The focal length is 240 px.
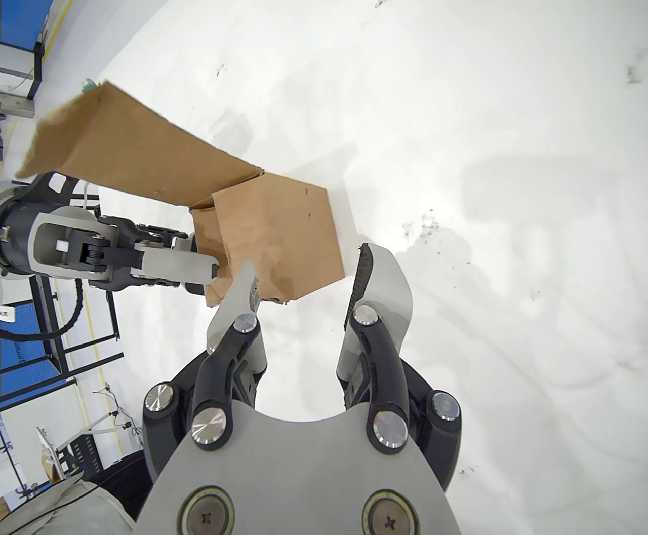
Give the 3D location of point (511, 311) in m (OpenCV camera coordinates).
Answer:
(0.127, 0.034, 0.147)

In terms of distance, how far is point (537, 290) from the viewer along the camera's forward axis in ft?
0.45

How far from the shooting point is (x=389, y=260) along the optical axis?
10.7 cm

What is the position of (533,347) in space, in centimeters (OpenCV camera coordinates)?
(14.0, 5.6, 14.2)

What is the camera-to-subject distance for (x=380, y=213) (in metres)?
0.19

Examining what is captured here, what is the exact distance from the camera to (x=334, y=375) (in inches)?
9.04

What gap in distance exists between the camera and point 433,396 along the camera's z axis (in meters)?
0.07

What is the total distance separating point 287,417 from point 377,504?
269 millimetres

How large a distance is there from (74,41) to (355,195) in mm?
3425

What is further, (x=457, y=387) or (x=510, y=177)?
(x=457, y=387)

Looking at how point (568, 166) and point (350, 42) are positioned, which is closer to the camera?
point (568, 166)

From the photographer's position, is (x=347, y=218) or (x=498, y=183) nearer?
(x=498, y=183)

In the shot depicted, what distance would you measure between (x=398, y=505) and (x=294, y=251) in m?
0.13

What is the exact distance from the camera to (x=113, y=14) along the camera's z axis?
1.54 m

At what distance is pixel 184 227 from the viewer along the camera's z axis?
0.33 meters

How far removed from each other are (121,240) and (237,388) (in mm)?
146

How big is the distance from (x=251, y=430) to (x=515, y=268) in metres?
0.17

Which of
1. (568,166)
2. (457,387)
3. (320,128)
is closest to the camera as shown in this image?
(568,166)

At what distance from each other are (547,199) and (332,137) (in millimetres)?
153

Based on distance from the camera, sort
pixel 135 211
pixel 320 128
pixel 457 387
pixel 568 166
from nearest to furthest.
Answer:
pixel 568 166, pixel 457 387, pixel 320 128, pixel 135 211

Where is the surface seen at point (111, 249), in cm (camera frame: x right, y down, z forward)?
(-12.4, -0.5, 14.6)

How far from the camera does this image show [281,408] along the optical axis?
27.8cm

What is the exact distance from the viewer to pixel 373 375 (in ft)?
0.22
